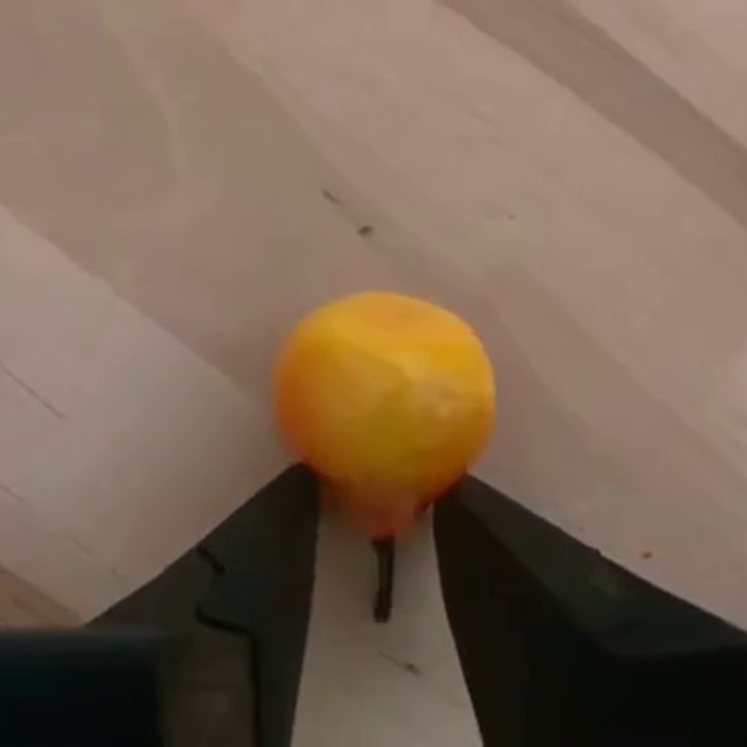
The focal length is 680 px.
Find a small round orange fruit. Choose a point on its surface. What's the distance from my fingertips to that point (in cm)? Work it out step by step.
Where the fingertips would meet: at (390, 492), depth ≈ 10.9 cm
Small round orange fruit: at (382, 370), depth ≈ 9.0 cm
Forward = object depth - fingertip depth = 9.0 - 10.9 = -1.9 cm
Right of the fingertips ≈ -0.3 cm
Down from the fingertips ≈ -2.0 cm
Distance = sqrt(forward^2 + right^2 + down^2) = sqrt((-1.9)^2 + (-0.3)^2 + (-2.0)^2) = 2.8 cm
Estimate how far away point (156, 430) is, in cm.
10.9
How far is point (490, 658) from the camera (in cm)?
8.0
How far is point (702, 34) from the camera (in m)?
0.124
